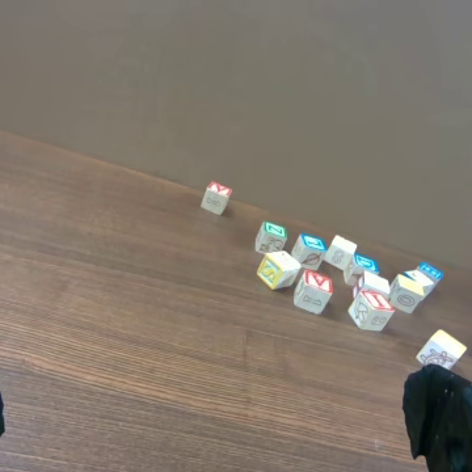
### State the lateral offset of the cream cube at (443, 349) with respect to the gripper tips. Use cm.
Right: 22.7 centimeters.

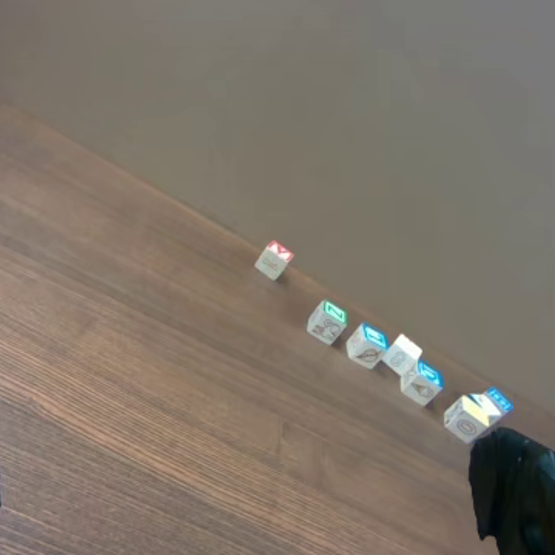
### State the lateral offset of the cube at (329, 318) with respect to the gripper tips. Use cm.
Right: 8.7 centimeters.

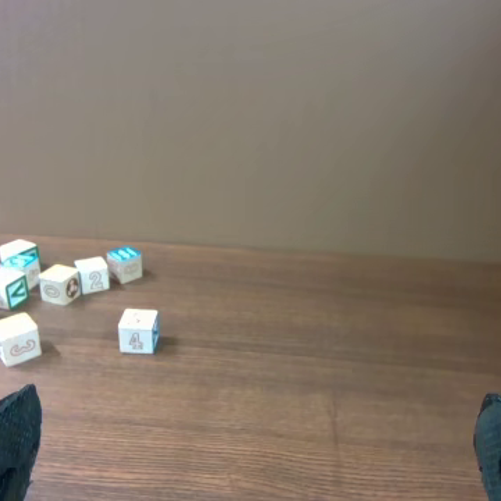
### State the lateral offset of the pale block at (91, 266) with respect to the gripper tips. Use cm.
Left: 18.7 centimeters.

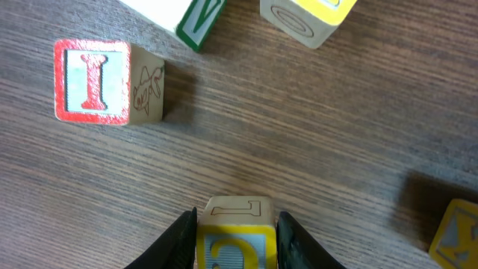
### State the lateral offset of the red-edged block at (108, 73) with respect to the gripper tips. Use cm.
Left: 4.6 centimeters.

